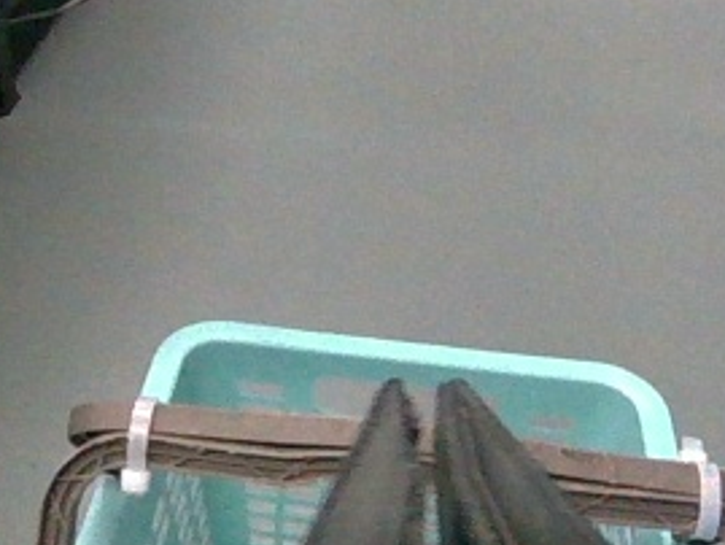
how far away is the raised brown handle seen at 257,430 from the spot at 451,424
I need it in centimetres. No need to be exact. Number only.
31
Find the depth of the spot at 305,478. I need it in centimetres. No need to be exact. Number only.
39
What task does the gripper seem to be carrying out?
It seems to be reaching for the handle of a basket, perhaps to grasp or move it.
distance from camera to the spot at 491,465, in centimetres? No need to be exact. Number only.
9
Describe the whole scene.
A teal plastic basket with slotted sides sits on a plain grey surface, with a brown handle running across it and pale fastenings at the handle's ends. Two dark gripper fingers reach in from the bottom edge over the handle. A dark object pokes into the top left corner.
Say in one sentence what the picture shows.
The picture shows two dark gripper fingers over a teal basket with a brown handle on a grey surface.
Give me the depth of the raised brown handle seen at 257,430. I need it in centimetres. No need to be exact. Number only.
39
